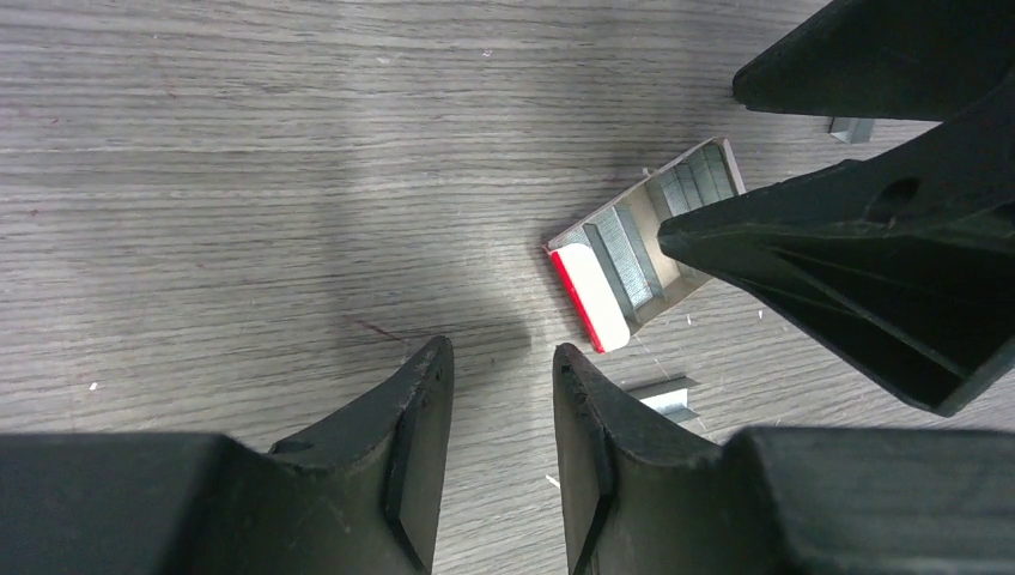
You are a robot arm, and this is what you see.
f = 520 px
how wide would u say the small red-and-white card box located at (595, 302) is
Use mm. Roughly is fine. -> 11 millimeters
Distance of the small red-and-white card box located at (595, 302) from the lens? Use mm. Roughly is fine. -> 153 millimeters
